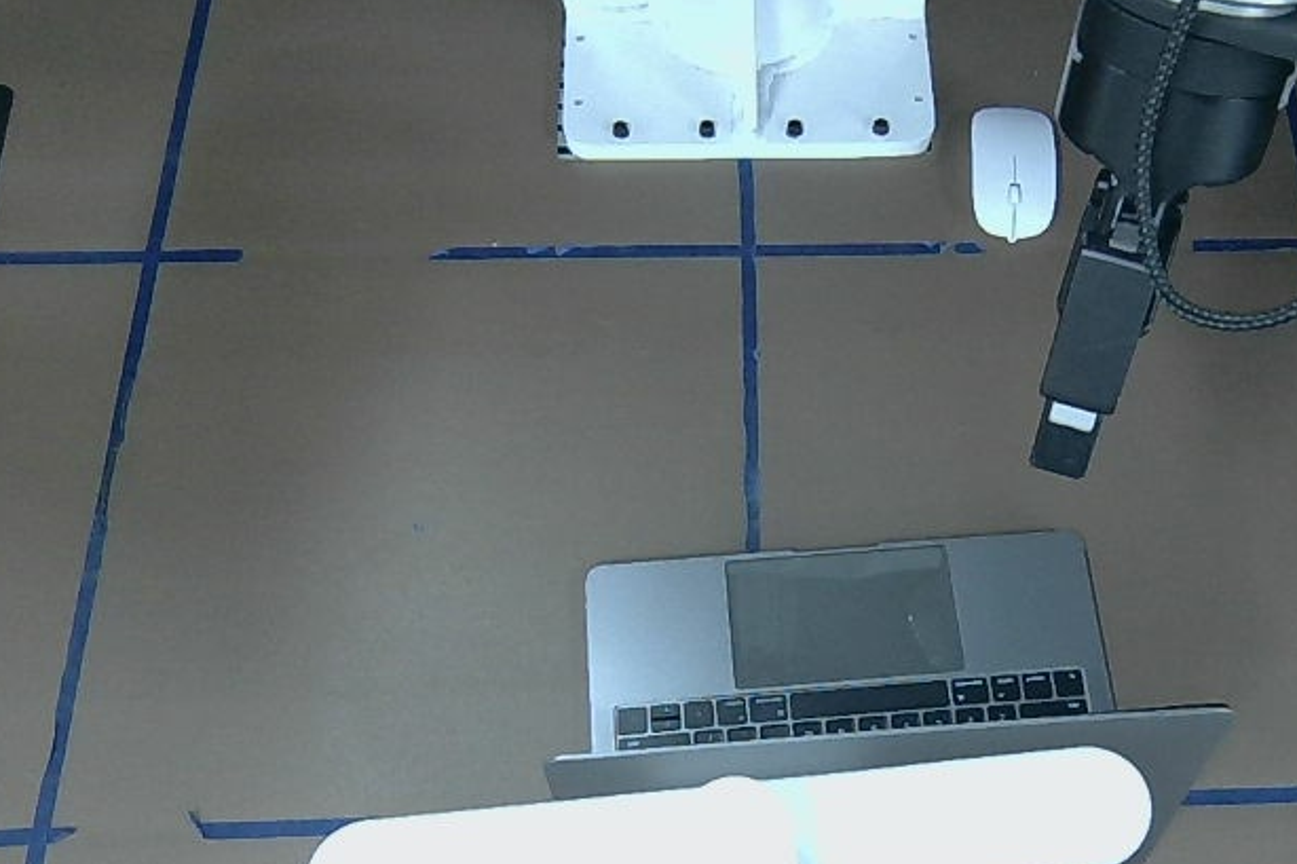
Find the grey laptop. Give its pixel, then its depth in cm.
(715, 668), 86.0 cm
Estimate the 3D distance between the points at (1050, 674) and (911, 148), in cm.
40.9
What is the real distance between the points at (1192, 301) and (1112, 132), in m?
0.537
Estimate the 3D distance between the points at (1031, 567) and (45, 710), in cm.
58.5
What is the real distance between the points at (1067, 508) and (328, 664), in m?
0.461
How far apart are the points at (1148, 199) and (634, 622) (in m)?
0.466
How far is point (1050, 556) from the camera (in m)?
0.900
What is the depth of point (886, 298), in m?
0.988
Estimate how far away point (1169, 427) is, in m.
0.959
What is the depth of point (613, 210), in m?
1.008
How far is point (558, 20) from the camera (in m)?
1.056
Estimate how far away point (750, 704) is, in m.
0.847
